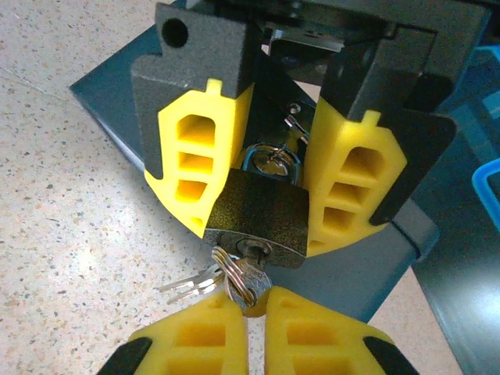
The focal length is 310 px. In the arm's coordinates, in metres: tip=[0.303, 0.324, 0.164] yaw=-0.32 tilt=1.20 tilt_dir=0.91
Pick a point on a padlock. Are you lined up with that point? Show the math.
Padlock: at (258, 219)
Going straight down, the gripper lands at: (96, 354)
Offset right in the picture ≈ -0.010 m (measured parallel to the ground, though from here the point appears right of the landing spot)
Offset up in the picture ≈ 0.019 m
Picture right, in the arm's axes = (cos(yaw), sin(yaw)) = (cos(-0.32), sin(-0.32)) = (0.949, -0.315)
Picture up, in the arm's axes = (-sin(yaw), cos(yaw)) = (0.315, 0.949)
Move = offset right * picture right + offset up * picture up = -0.010 * (0.949, -0.315) + 0.019 * (0.315, 0.949) = (-0.004, 0.021) m
Goal = tip + move = (0.303, 0.324) + (-0.004, 0.021) = (0.299, 0.345) m
Distance to move = sqrt((-0.004)^2 + 0.021^2) = 0.021 m
Lined up (within 0.02 m)? 0.021 >= 0.02, so no
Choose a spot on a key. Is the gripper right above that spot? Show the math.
Key: at (254, 275)
Going straight down, the gripper lands at: (96, 354)
Offset right in the picture ≈ -0.006 m (measured parallel to the ground, though from here the point appears right of the landing spot)
Offset up in the picture ≈ 0.005 m
Picture right, in the arm's axes = (cos(yaw), sin(yaw)) = (cos(-0.32), sin(-0.32)) = (0.949, -0.315)
Picture up, in the arm's axes = (-sin(yaw), cos(yaw)) = (0.315, 0.949)
Move = offset right * picture right + offset up * picture up = -0.006 * (0.949, -0.315) + 0.005 * (0.315, 0.949) = (-0.004, 0.007) m
Goal = tip + move = (0.303, 0.324) + (-0.004, 0.007) = (0.299, 0.331) m
Distance to move = sqrt((-0.004)^2 + 0.007^2) = 0.008 m
Lined up (within 0.02 m)? 0.008 < 0.02, so yes
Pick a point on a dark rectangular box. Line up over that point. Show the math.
Dark rectangular box: at (351, 273)
Going straight down, the gripper lands at: (96, 354)
Offset right in the picture ≈ 0.056 m
Offset up in the picture ≈ 0.022 m
Picture right, in the arm's axes = (cos(yaw), sin(yaw)) = (cos(-0.32), sin(-0.32)) = (0.949, -0.315)
Picture up, in the arm's axes = (-sin(yaw), cos(yaw)) = (0.315, 0.949)
Move = offset right * picture right + offset up * picture up = 0.056 * (0.949, -0.315) + 0.022 * (0.315, 0.949) = (0.060, 0.003) m
Goal = tip + move = (0.303, 0.324) + (0.060, 0.003) = (0.363, 0.327) m
Distance to move = sqrt(0.060^2 + 0.003^2) = 0.060 m
Lined up to begin with (within 0.02 m)? 0.060 >= 0.02, so no
